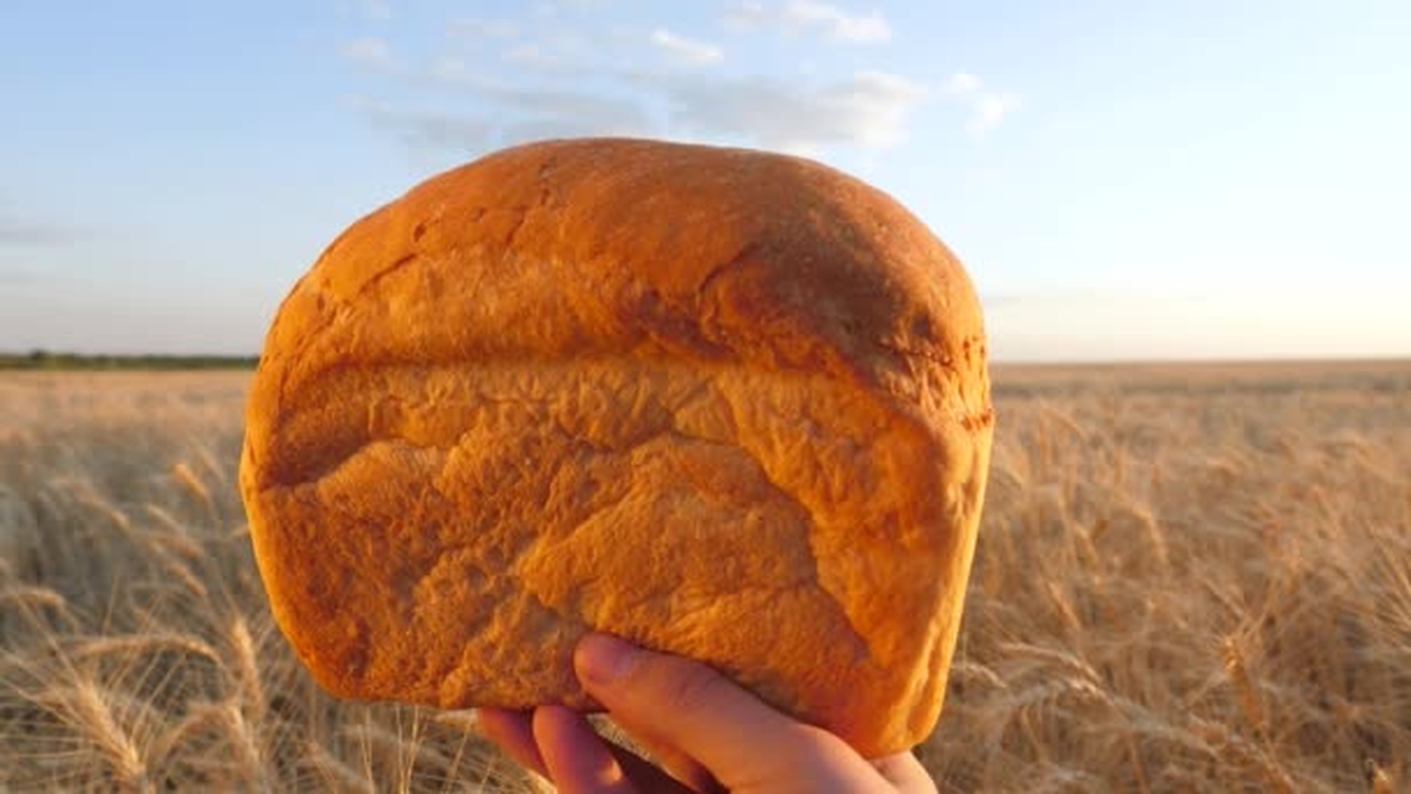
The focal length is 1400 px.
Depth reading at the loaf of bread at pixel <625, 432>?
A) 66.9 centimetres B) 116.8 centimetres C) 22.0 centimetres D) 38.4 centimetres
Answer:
D
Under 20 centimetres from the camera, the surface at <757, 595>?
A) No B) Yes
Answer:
A
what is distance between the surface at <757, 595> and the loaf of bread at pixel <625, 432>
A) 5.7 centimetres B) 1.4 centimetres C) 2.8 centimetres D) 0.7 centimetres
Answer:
A
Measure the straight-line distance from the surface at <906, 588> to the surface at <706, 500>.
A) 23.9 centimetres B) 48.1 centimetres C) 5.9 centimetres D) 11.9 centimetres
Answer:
C
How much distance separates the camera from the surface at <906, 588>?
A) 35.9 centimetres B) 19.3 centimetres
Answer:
A
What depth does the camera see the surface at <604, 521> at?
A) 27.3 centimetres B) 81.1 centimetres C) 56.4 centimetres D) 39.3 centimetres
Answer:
D
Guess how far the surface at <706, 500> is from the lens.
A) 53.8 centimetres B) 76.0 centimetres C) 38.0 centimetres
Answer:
C
